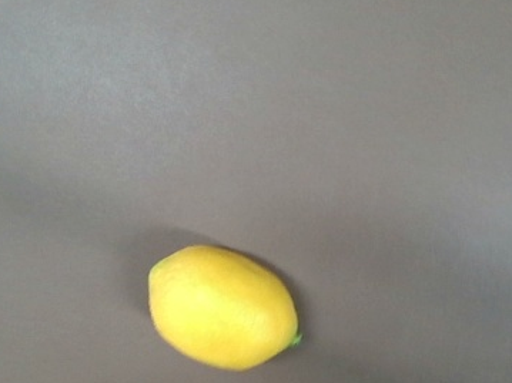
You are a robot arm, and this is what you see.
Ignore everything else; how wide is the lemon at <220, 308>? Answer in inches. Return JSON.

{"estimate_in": 3}

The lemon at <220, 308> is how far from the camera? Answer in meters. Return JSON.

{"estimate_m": 0.29}

